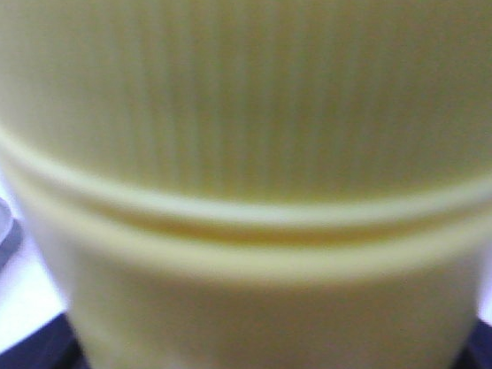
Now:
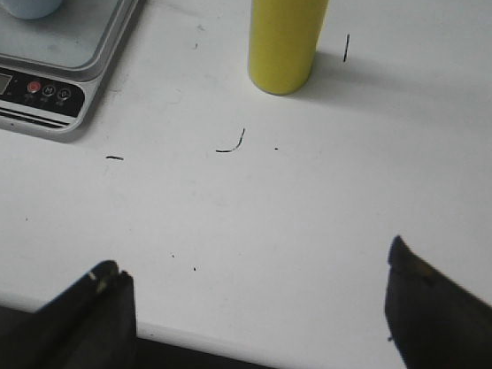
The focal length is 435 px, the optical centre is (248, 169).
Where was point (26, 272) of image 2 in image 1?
out of view
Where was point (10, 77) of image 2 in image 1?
out of view
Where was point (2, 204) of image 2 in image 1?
out of view
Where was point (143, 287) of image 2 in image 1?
out of view
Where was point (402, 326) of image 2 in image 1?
on the gripper
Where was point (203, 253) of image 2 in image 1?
out of view
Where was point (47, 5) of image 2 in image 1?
out of view
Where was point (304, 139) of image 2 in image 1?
out of view
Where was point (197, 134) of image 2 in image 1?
out of view
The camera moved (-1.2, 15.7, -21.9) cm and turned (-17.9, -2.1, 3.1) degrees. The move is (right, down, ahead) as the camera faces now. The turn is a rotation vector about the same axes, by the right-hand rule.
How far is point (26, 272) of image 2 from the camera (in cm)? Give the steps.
In image 1: out of view, so can't triangulate
Estimated depth ≈ 34.8 cm
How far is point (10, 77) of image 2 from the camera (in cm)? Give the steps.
In image 1: out of view, so can't triangulate
Estimated depth ≈ 40.2 cm
